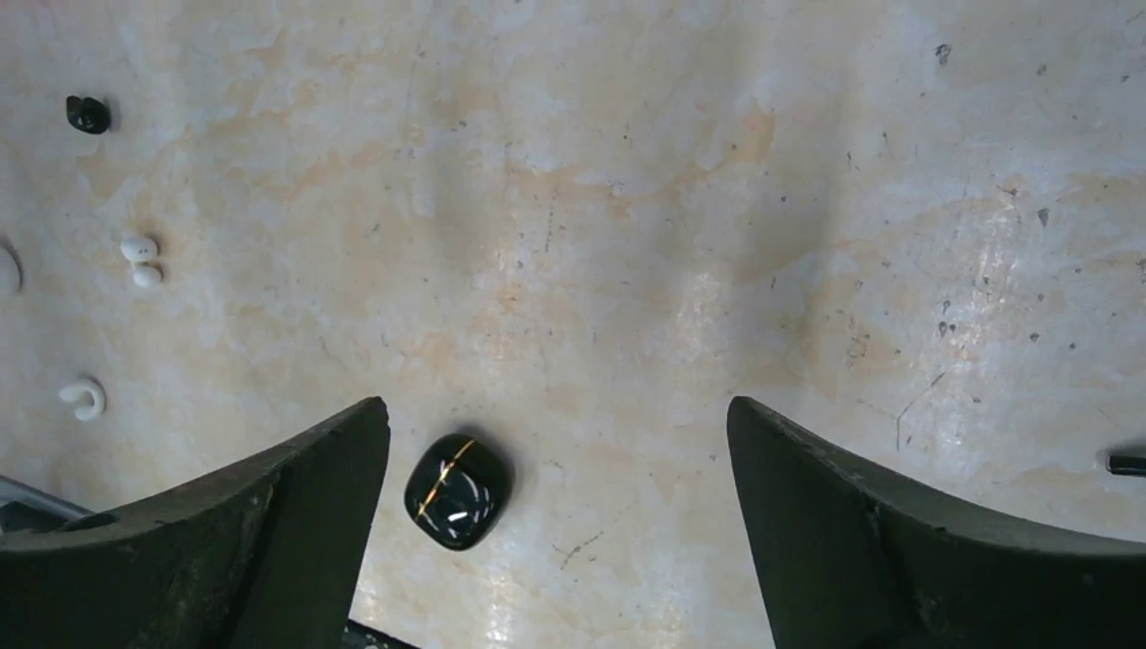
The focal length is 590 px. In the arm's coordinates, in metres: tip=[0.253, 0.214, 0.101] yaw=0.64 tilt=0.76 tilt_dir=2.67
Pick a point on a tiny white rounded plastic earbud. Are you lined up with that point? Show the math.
Tiny white rounded plastic earbud: at (85, 388)
Where the gripper would land if it went straight down: (649, 339)
Gap right in the image ≈ -0.368 m
Gap up in the image ≈ -0.064 m
Image right, in the arm's axes = (cos(yaw), sin(yaw)) = (cos(0.64), sin(0.64)) = (0.802, 0.597)
Image up, in the arm's axes = (-sin(yaw), cos(yaw)) = (-0.597, 0.802)
Move = gap right × image right + gap up × image up = -0.368 × (0.802, 0.597) + (-0.064) × (-0.597, 0.802) = (-0.257, -0.271) m
Goal = tip + move = (0.253, 0.214) + (-0.257, -0.271) = (-0.004, -0.057) m
Distance to move = √((-0.257)² + (-0.271)²) = 0.373 m
Lined up (within 0.02 m)? 0.373 ≥ 0.02, so no
